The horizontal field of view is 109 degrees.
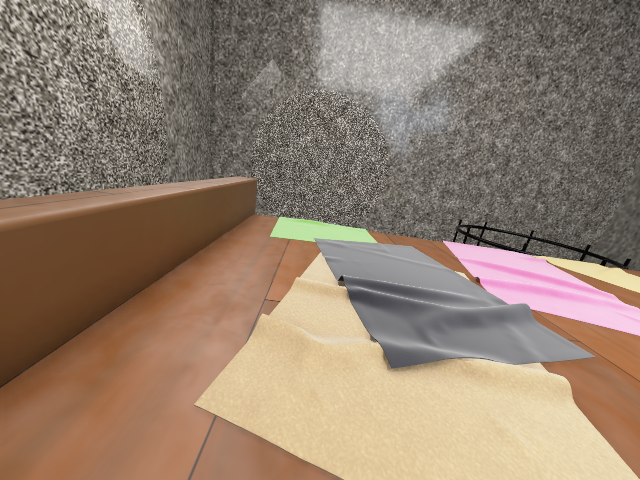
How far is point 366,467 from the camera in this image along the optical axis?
137 mm

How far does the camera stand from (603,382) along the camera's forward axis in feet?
0.78

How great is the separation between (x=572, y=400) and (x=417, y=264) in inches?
11.88

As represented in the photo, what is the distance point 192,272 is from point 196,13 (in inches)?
60.41

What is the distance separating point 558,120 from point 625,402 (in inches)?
77.49

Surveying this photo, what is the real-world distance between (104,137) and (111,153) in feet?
0.18

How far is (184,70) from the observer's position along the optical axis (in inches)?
44.84

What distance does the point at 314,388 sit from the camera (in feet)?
0.59

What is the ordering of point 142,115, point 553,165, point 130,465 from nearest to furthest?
point 130,465
point 142,115
point 553,165

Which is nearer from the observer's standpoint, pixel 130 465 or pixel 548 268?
pixel 130 465

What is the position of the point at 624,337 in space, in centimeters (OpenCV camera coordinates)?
(44.3, 14.2, 33.3)

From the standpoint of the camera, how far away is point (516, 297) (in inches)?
16.11

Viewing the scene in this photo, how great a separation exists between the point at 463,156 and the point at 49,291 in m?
1.87

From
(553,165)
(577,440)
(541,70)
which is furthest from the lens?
(553,165)

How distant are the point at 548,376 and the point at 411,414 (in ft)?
0.51

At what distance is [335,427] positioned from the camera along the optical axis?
0.16 m

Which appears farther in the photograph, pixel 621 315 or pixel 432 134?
pixel 432 134

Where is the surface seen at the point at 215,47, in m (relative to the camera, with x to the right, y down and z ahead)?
(-0.611, -1.125, 1.341)

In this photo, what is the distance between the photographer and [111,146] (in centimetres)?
80.6

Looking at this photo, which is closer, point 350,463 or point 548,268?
point 350,463

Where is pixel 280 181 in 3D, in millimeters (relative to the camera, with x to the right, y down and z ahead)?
(-270, -400, 1567)

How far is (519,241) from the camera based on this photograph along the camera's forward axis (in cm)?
169.7

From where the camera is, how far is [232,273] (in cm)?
33.6
